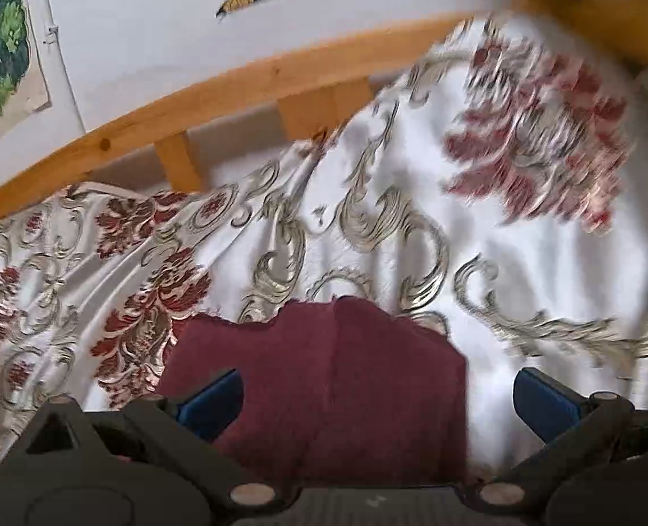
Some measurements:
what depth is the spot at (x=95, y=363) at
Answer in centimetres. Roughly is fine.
about 36 centimetres
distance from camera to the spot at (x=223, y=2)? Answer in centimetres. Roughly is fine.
about 51 centimetres
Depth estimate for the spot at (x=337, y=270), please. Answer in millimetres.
about 316 millimetres
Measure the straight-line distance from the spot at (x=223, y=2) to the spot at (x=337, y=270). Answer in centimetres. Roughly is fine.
about 45 centimetres
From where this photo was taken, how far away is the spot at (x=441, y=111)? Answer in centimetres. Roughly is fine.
about 33 centimetres
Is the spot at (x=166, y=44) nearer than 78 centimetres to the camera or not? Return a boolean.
true
